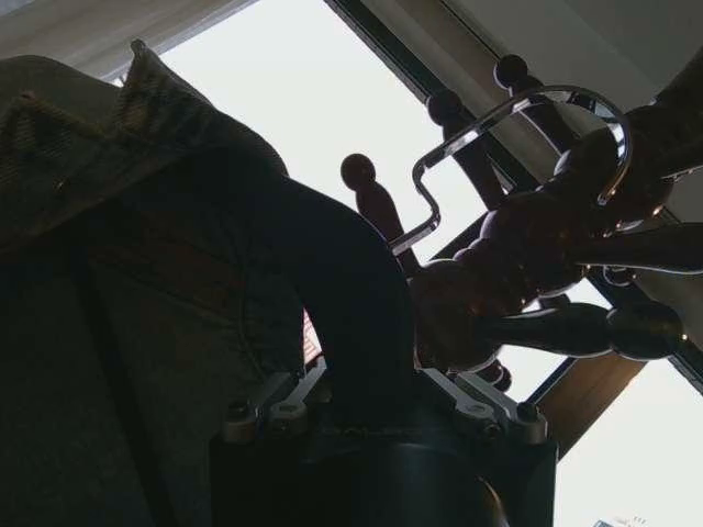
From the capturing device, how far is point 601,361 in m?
1.40

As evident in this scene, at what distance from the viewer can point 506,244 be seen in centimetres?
32.8

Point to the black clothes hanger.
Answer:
[341, 275]

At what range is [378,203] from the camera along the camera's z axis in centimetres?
34.4

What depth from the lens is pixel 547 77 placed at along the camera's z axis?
1.16 m

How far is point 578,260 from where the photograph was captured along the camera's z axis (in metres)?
0.31

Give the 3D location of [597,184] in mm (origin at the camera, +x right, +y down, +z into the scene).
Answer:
(197, -66, 334)

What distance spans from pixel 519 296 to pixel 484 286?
2.9 cm

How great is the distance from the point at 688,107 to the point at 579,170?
0.353 ft

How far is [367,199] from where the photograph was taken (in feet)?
1.14

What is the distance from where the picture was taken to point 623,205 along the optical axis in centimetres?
33.2

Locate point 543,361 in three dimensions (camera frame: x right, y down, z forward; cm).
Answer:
(65.8, 31.4, 142.5)

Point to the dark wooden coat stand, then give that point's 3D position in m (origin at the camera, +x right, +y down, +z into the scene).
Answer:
(527, 264), at (0.137, -0.003, 0.322)

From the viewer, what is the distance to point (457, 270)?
1.049ft
